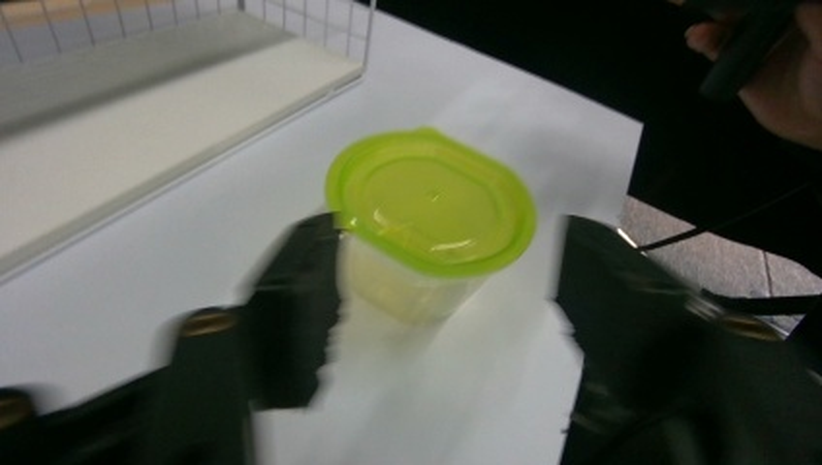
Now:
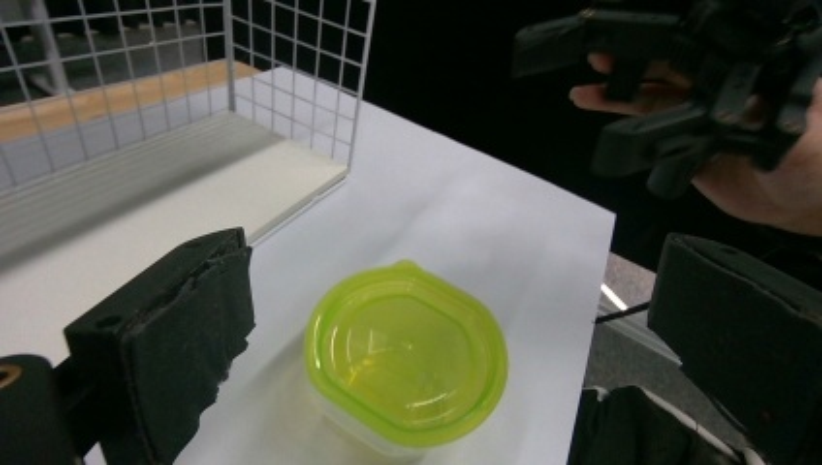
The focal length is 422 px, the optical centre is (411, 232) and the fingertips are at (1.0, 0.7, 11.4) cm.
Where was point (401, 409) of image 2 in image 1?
[428, 250]
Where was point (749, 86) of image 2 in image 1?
out of view
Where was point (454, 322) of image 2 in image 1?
[478, 184]
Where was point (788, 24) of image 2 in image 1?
out of view
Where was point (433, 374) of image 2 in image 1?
[459, 223]
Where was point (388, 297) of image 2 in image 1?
[410, 159]
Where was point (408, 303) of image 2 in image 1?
[430, 165]
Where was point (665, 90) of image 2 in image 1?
out of view
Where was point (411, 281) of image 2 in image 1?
[433, 146]
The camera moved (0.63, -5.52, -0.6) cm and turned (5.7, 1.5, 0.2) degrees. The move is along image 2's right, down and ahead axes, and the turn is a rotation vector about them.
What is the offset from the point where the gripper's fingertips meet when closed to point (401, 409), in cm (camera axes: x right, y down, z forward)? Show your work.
Same point in image 1: (428, 250)
Lens distortion: small
Without the rotation = (428, 250) rotated by (-5.7, -1.5, -0.2) degrees = (417, 292)
Disparity in y = 292 − 409 = -117 px
Pixels from centre = 292 − 232 = 60 px
Depth = (focal length × move down − pixels from centre × move ahead) ÷ disparity = (422 × (-5.52) − 60 × (-0.6)) ÷ (-117) = (-2329.44 − (-36)) ÷ (-117) = -2293.44 ÷ (-117) = 19.6 cm
Right of the camera = (x − centre x) × depth ÷ focal length = (401 − 411) × 19.6 ÷ 422 = -0.5 cm
Down from the camera = (y − centre y) × depth ÷ focal length = (409 − 232) × 19.6 ÷ 422 = 8.2 cm
Offset = (right, down, depth) − fingertips = (-0.5, 8.2, 19.6) − (1.0, 0.7, 11.4) = (-1.5, 7.5, 8.2) cm
Between the fingers? no
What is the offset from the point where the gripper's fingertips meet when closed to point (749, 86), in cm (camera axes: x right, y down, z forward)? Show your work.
Same point in image 1: out of view, so can't triangulate
Depth by eye ≈ 17.4 cm
Right of the camera ≈ 14.1 cm
Down from the camera ≈ -6.1 cm
Offset = (right, down, depth) − fingertips = (14.1, -6.1, 17.4) − (1.0, 0.7, 11.4) = (13.1, -6.8, 6.0) cm
Between the fingers? no
